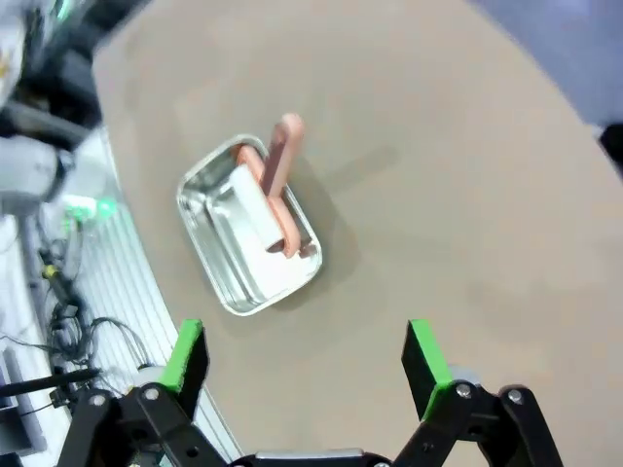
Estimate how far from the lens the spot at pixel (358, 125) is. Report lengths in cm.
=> around 41.5 centimeters
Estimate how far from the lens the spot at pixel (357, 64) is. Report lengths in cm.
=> around 42.4 centimeters
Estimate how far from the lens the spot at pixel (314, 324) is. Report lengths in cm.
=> around 40.4 centimeters
